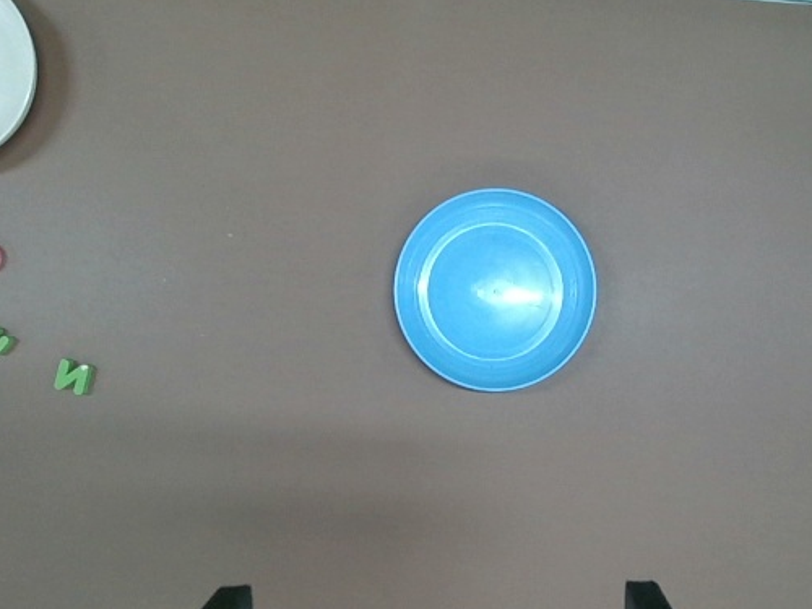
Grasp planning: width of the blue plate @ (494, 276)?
19.6 cm
